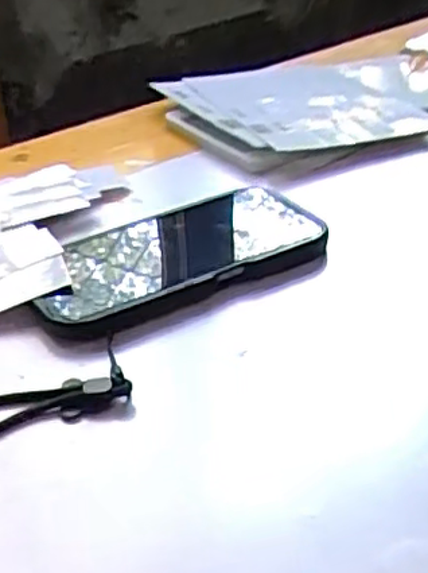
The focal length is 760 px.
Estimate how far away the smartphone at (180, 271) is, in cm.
41.8
